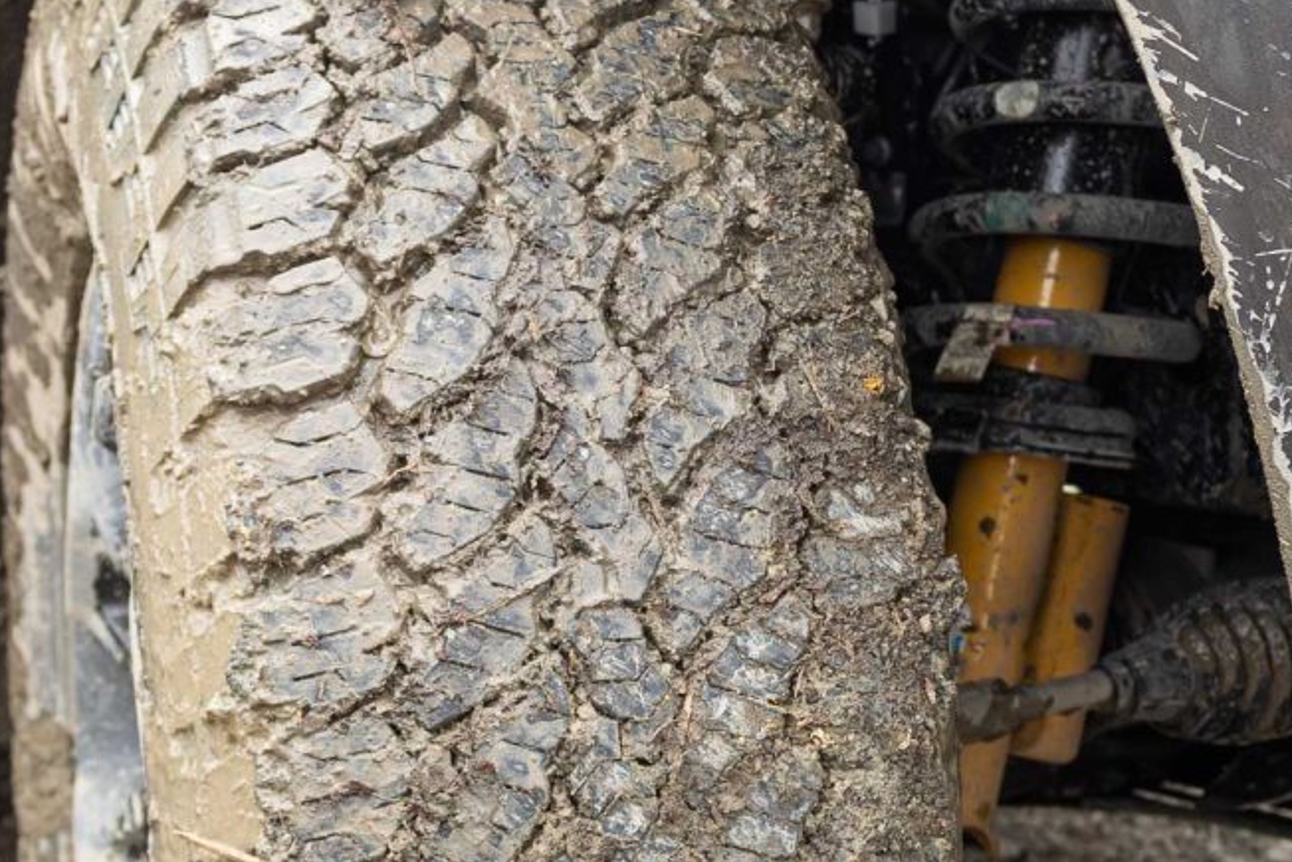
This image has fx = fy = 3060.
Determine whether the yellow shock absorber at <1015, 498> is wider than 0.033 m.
Yes

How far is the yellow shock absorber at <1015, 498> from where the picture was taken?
1.4 m

